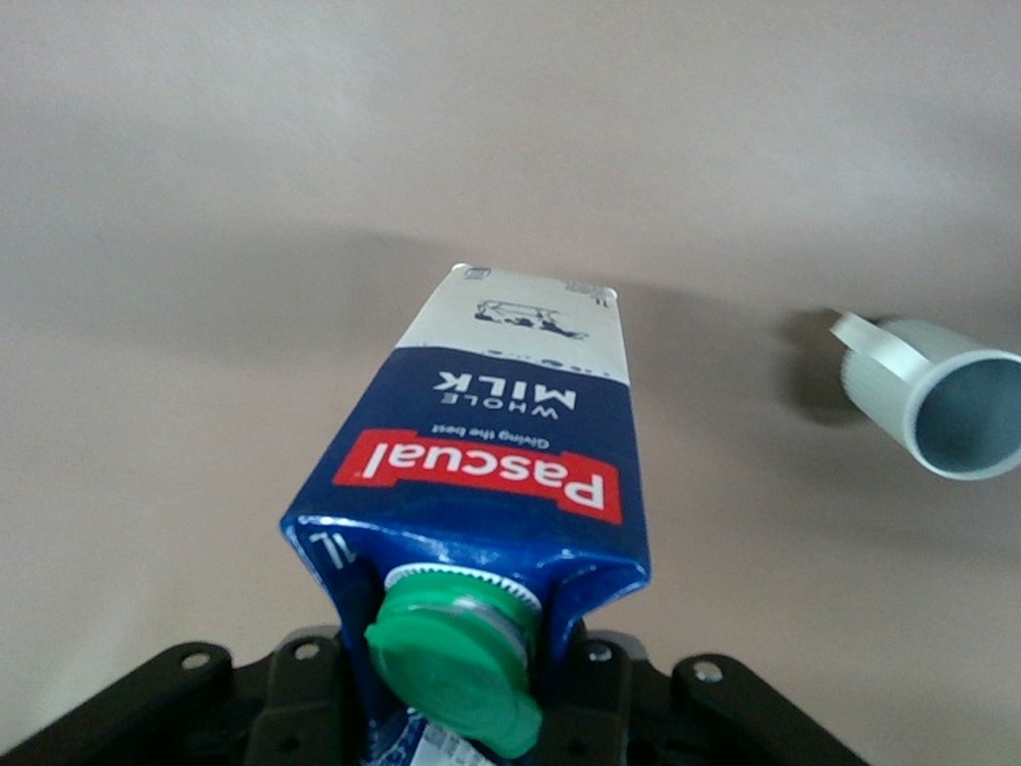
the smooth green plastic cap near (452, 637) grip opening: 3 cm.
